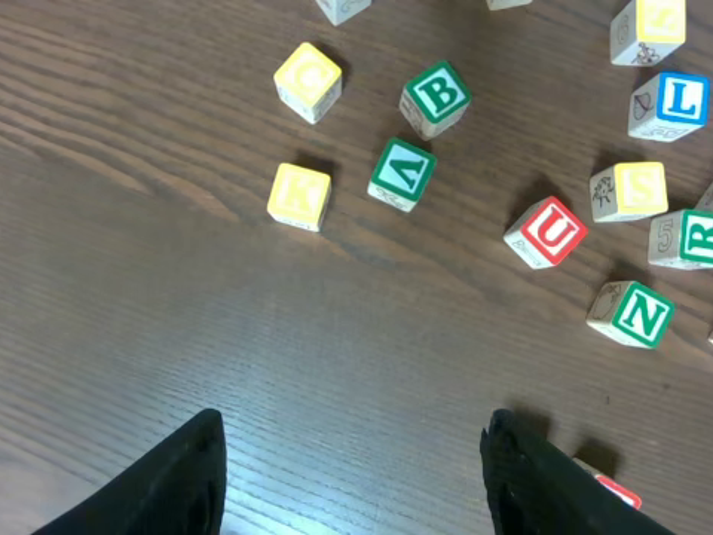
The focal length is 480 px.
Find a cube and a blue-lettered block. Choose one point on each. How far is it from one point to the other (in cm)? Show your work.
Cube: pixel (438, 97), depth ≈ 28.1 cm
Blue-lettered block: pixel (669, 110), depth ≈ 28.2 cm
Offset in the image plane ≈ 13.7 cm
Depth offset = 28.2 − 28.1 = 0.1 cm
Distance = √(offset in the image plane² + depth offset²) = √(13.7² + 0.1²) = 13.7 cm
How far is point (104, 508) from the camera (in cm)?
6.2
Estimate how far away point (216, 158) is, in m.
0.307
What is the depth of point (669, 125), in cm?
28.6
